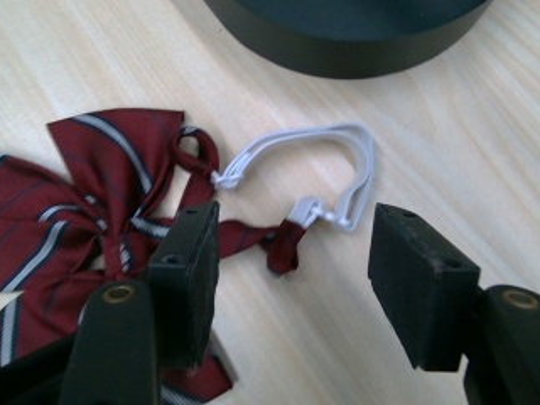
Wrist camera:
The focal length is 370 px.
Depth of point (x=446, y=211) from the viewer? Around 0.159 metres
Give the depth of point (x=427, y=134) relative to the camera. Around 0.165 metres
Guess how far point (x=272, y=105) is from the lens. Around 0.168 metres
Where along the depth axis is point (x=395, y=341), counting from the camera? Around 0.151 metres
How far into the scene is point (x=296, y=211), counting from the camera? Around 0.157 metres
